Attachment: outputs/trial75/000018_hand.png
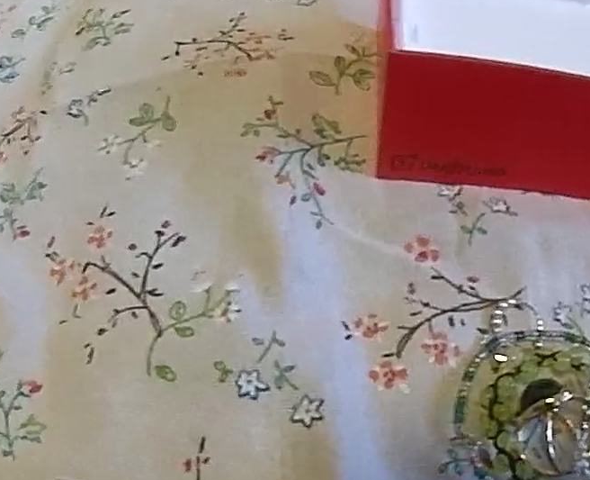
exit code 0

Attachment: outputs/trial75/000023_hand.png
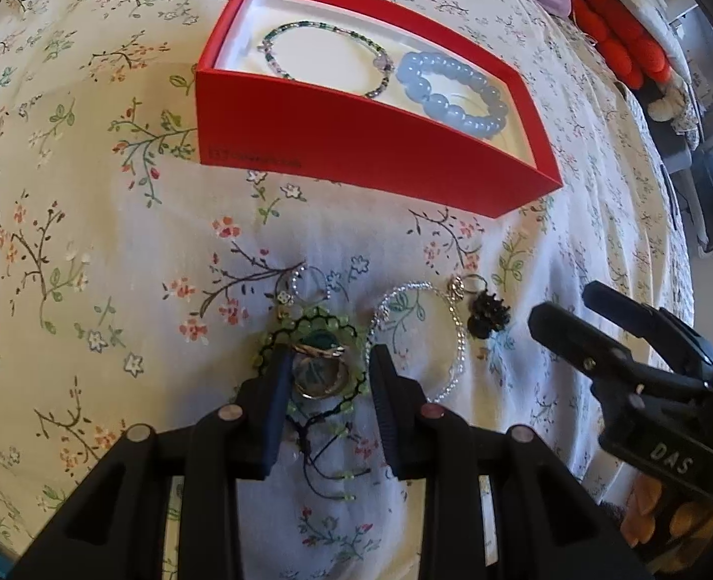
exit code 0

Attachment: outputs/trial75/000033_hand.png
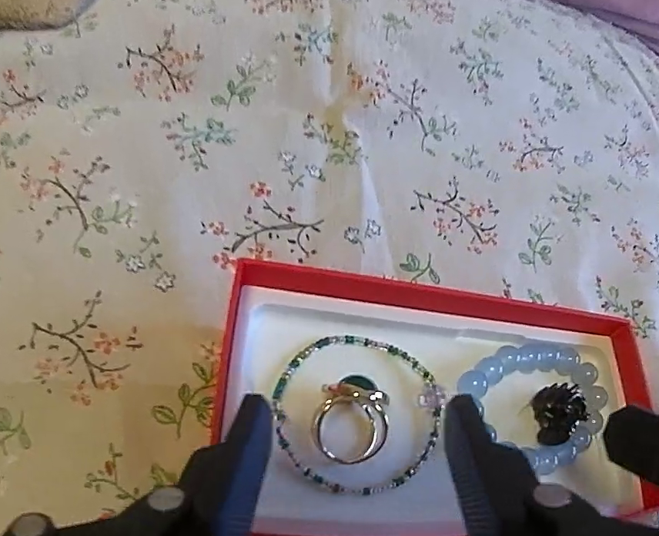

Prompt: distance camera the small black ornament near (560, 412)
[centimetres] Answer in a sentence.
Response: In this image, the depth of the small black ornament near (560, 412) is roughly 16.7 centimeters.

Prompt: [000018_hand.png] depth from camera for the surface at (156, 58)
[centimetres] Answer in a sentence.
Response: The distance from the camera to the surface at (156, 58) is 24.4 centimeters.

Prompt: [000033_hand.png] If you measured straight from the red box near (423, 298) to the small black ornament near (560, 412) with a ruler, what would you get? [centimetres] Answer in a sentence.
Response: As the crow flies, the red box near (423, 298) to the small black ornament near (560, 412) is 7.4 centimeters.

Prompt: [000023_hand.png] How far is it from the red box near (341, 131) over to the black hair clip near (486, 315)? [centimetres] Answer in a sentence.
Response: The segment joining the red box near (341, 131) and the black hair clip near (486, 315) has a length of 12.0 centimeters.

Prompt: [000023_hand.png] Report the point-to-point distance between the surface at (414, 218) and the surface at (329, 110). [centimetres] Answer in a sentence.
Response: The distance of the surface at (414, 218) from the surface at (329, 110) is about 7.8 centimeters.

